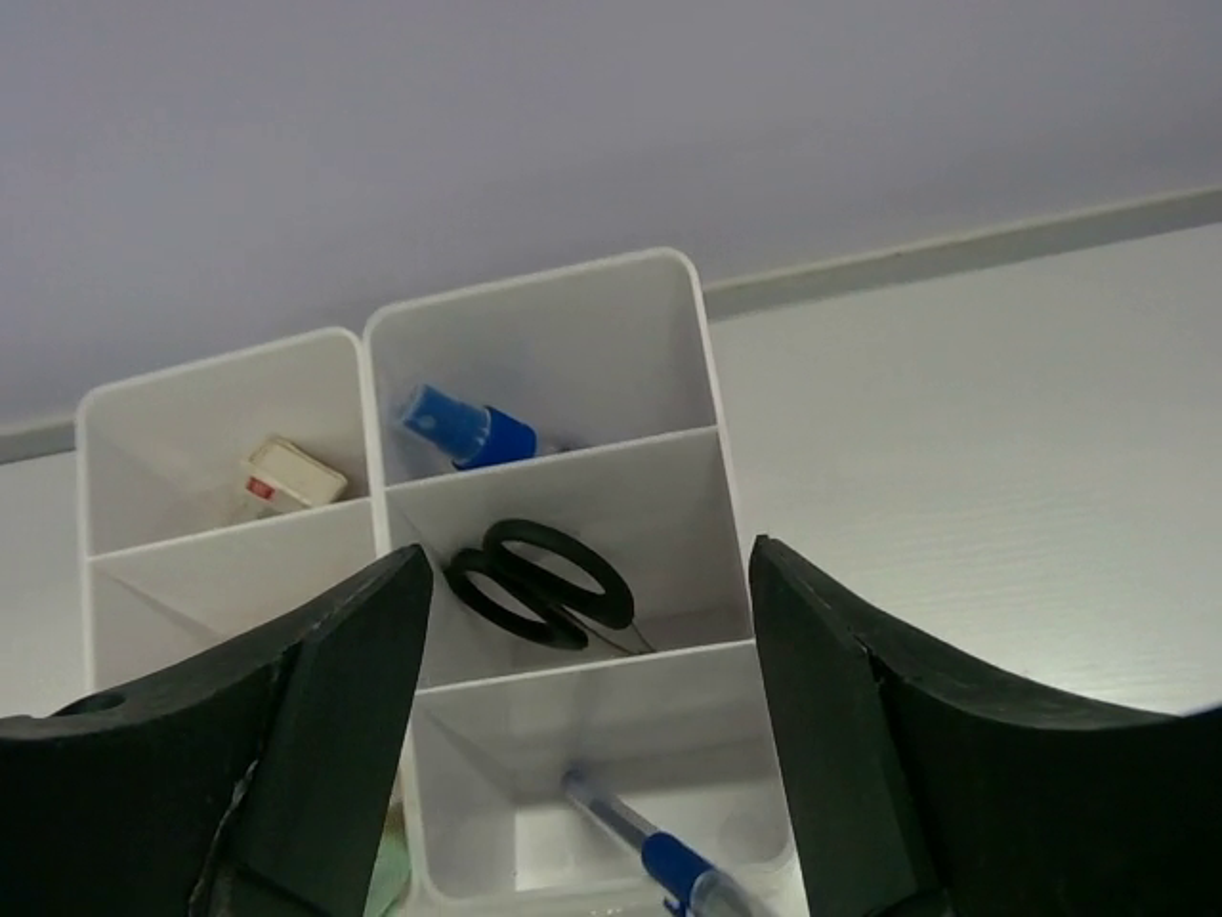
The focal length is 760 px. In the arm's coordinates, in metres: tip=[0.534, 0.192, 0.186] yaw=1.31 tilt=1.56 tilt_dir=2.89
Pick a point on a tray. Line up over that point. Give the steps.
Tray: pixel (552, 457)
Going straight down, the gripper lands at: (657, 689)
Error right in the picture ≈ -0.019 m
Error up in the picture ≈ 0.051 m
Picture right, in the arm's axes = (cos(yaw), sin(yaw)) = (cos(1.31), sin(1.31)) = (0.258, 0.966)
Picture up, in the arm's axes = (-sin(yaw), cos(yaw)) = (-0.966, 0.258)
Move = error right × picture right + error up × picture up = -0.019 × (0.258, 0.966) + 0.051 × (-0.966, 0.258) = (-0.054, -0.005) m
Target = tip + move = (0.534, 0.192) + (-0.054, -0.005) = (0.480, 0.187) m
Length of the move = √((-0.054)² + (-0.005)²) = 0.054 m
Already lined up (within 0.02 m)? 0.054 ≥ 0.02, so no
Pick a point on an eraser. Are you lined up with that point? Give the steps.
Eraser: pixel (291, 478)
Going straight down, the gripper lands at: (657, 689)
Error right in the picture ≈ -0.115 m
Error up in the picture ≈ 0.074 m
Picture right, in the arm's axes = (cos(yaw), sin(yaw)) = (cos(1.31), sin(1.31)) = (0.258, 0.966)
Picture up, in the arm's axes = (-sin(yaw), cos(yaw)) = (-0.966, 0.258)
Move = error right × picture right + error up × picture up = -0.115 × (0.258, 0.966) + 0.074 × (-0.966, 0.258) = (-0.101, -0.092) m
Target = tip + move = (0.534, 0.192) + (-0.101, -0.092) = (0.433, 0.100) m
Length of the move = √((-0.101)² + (-0.092)²) = 0.137 m
Lined up (within 0.02 m)? 0.137 ≥ 0.02, so no
